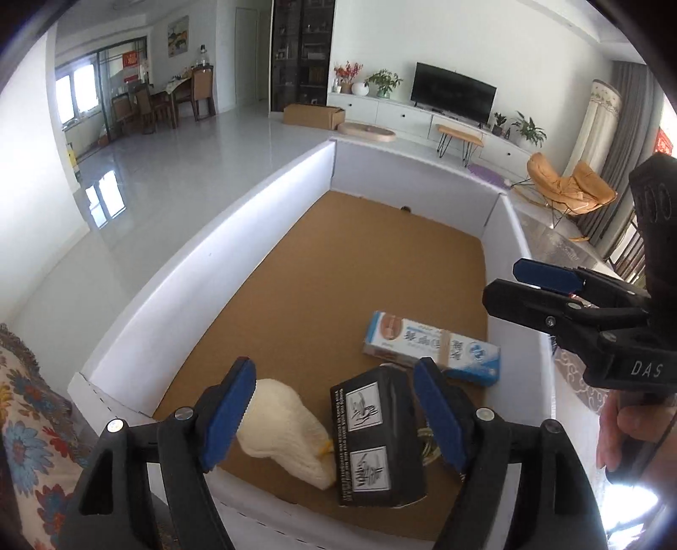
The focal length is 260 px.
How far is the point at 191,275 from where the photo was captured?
219 mm

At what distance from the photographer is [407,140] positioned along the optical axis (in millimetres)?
2431

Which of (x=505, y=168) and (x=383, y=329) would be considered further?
(x=505, y=168)

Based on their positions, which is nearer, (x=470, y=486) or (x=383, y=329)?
(x=470, y=486)

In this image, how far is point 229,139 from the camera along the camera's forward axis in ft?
7.46

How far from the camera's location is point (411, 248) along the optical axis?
0.38 m

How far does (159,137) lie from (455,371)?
13.520 ft

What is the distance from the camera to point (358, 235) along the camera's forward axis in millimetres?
387

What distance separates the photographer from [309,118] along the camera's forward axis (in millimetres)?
2384

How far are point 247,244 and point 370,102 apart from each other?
291.7 centimetres

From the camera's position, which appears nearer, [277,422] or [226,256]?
[277,422]

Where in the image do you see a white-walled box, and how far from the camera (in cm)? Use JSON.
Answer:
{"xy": [178, 296], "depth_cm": 21.0}

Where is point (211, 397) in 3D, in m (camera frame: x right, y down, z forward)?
(-0.043, 0.037, 0.081)

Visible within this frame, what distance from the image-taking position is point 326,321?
28.7 centimetres

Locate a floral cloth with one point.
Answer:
(26, 406)

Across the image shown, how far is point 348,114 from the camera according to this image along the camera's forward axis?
2493mm

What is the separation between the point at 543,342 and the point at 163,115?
4.73 meters

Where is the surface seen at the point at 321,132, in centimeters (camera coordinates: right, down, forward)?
(-11.1, -173.1, 242.0)

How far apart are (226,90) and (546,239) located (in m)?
4.62

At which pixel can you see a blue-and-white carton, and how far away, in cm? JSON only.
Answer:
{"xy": [432, 349], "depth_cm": 22.6}

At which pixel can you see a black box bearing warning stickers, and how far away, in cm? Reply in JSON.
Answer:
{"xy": [372, 436], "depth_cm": 15.3}
